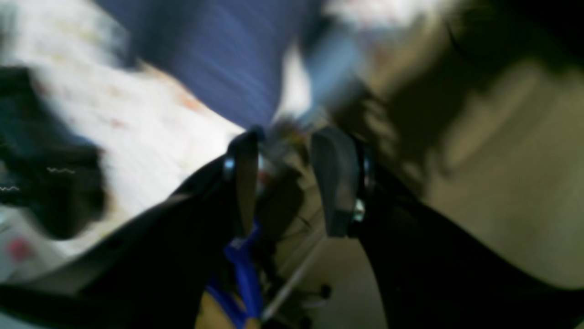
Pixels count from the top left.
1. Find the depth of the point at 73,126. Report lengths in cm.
18.3
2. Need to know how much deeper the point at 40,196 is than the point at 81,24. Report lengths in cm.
3.4
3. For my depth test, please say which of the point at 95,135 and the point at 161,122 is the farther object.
point at 95,135
